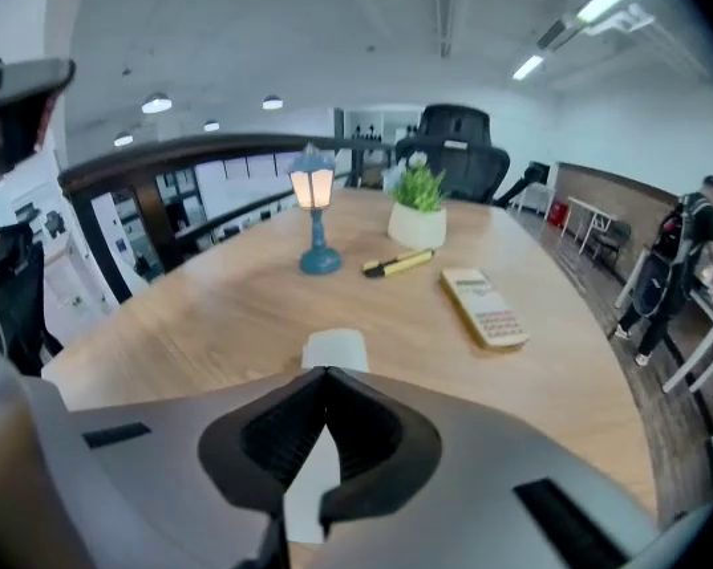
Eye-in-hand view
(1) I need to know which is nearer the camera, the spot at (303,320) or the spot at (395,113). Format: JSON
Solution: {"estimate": "spot at (303,320)"}
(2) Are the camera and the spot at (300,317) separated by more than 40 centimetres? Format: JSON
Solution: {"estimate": false}
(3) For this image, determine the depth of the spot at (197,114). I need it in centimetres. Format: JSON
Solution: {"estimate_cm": 345.5}
